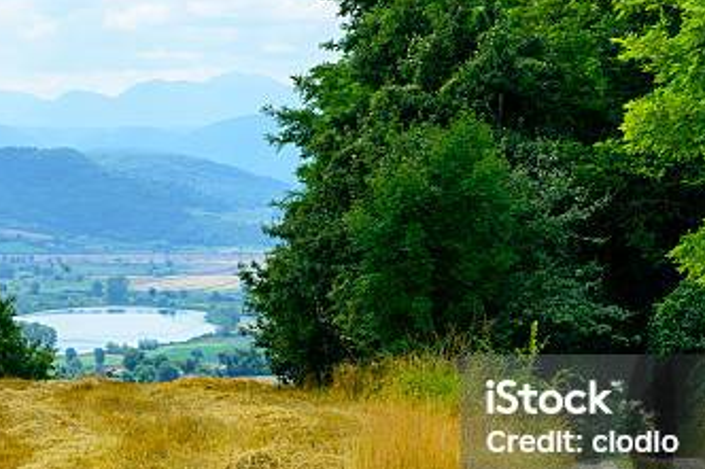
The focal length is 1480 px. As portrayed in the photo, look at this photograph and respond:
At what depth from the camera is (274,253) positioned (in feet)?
134

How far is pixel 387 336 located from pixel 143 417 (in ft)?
17.9

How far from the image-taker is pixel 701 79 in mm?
31839

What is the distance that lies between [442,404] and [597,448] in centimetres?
1072

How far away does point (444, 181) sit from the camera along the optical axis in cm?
3121

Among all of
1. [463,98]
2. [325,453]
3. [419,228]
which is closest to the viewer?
[325,453]

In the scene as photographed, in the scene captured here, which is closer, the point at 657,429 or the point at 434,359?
the point at 434,359

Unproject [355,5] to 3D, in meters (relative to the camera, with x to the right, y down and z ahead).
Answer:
(0.11, -8.13, 52.85)

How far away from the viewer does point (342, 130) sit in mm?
41272

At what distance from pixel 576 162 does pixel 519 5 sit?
30.4ft

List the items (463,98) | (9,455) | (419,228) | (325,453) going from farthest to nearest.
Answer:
1. (463,98)
2. (419,228)
3. (9,455)
4. (325,453)

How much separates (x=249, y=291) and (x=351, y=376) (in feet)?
36.3

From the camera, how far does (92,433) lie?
94.5 feet

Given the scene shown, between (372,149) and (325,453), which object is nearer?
(325,453)

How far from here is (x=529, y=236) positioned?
32.7 metres

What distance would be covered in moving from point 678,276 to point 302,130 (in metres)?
19.1

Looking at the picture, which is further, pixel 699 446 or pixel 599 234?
pixel 599 234

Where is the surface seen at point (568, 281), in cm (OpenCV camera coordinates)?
(476, 103, 3282)

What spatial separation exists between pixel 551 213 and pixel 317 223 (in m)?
6.10

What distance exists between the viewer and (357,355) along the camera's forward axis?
124ft

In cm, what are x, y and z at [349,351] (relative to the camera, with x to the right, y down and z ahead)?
(-8, 307, 3897)

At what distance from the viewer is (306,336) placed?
40.1 metres

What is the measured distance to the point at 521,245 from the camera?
3253 cm
